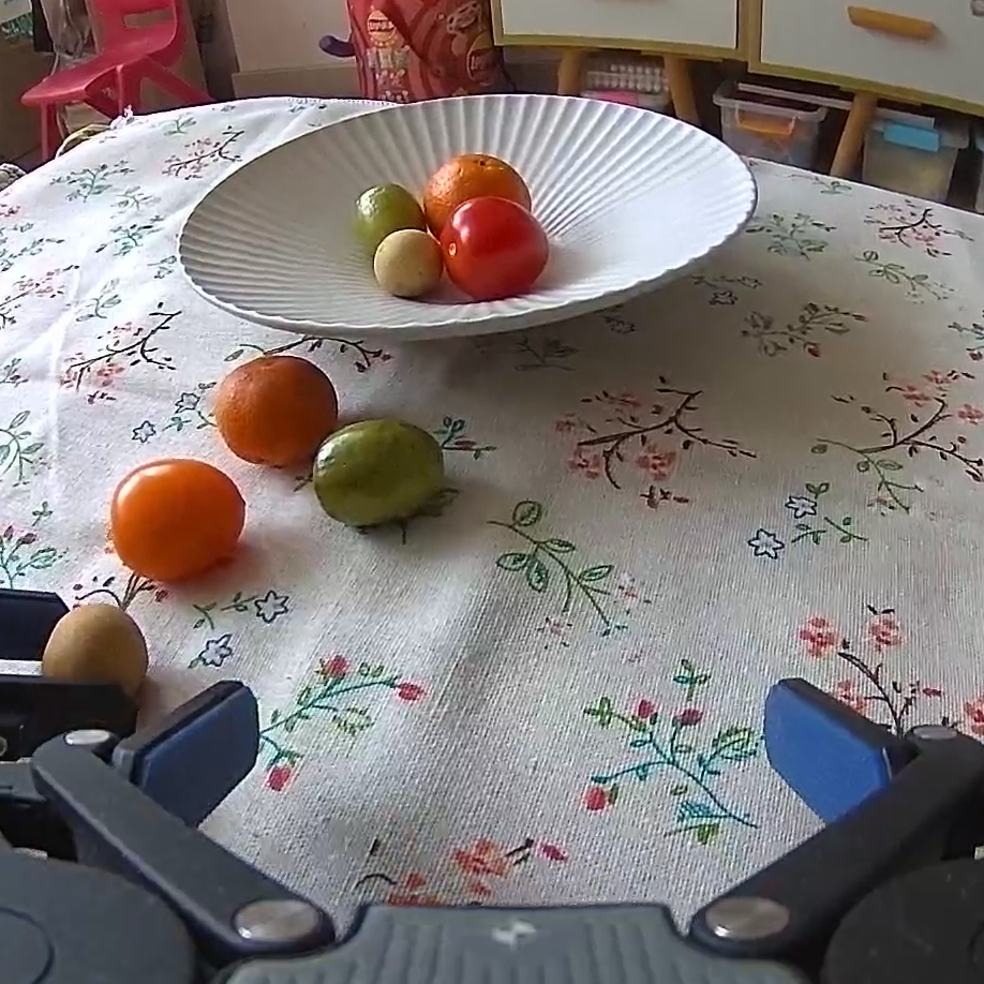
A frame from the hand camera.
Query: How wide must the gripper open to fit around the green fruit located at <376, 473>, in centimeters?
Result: Around 3.4 cm.
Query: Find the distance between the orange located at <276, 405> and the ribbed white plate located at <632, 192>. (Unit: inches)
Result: Around 6.8 in.
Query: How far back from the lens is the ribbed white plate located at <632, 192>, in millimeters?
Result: Around 302 mm.
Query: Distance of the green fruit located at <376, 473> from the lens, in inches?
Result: Around 7.9 in.
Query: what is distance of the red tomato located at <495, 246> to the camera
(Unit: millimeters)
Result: Around 260 mm.
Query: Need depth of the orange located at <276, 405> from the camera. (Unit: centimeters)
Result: Around 21.9 cm.
